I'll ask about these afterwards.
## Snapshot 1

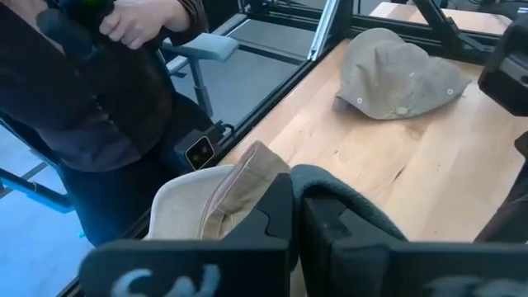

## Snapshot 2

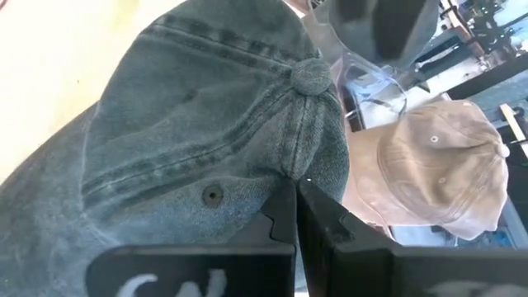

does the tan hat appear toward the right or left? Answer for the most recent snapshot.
right

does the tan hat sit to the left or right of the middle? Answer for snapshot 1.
right

